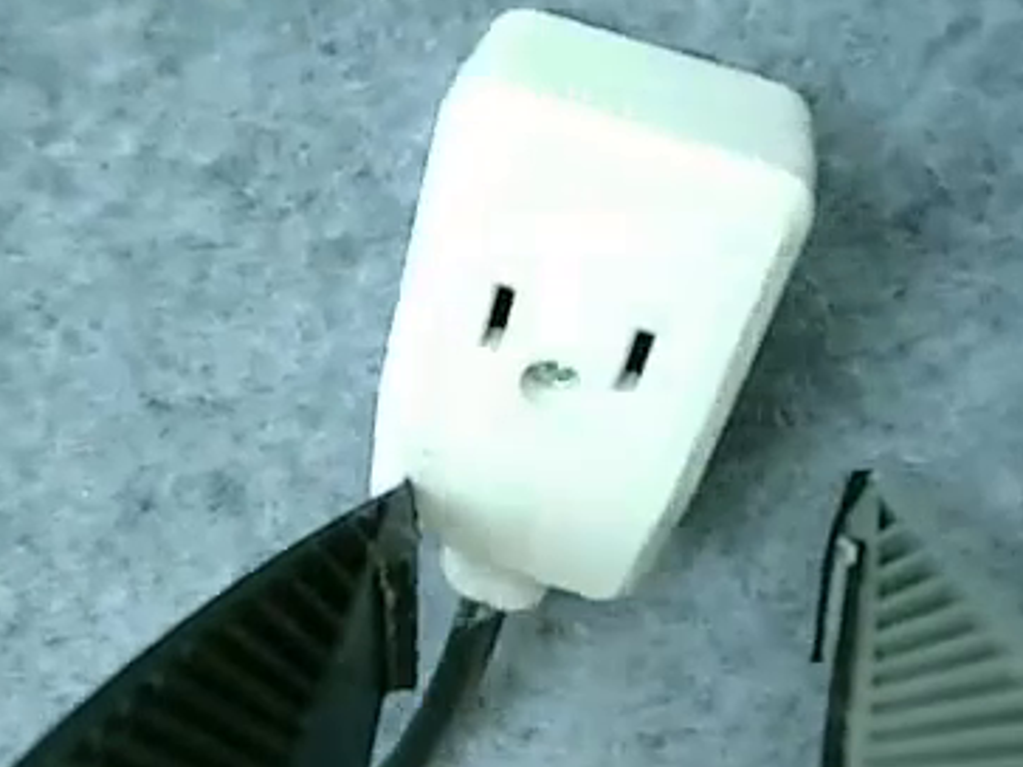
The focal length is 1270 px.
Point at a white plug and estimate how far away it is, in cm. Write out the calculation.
Position in the image: (618, 190)
Edge pixels: (403, 275), (743, 375)
Apparent size = sqrt((743 - 403)**2 + (375 - 275)**2) = 354 px
Actual size ~ 3.1 cm
Distance = focal length * actual size / apparent size = 1270 * 3.1 / 354 = 11.1 cm
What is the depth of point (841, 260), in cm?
12.5
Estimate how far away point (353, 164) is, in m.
0.12
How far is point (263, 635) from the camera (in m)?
0.10
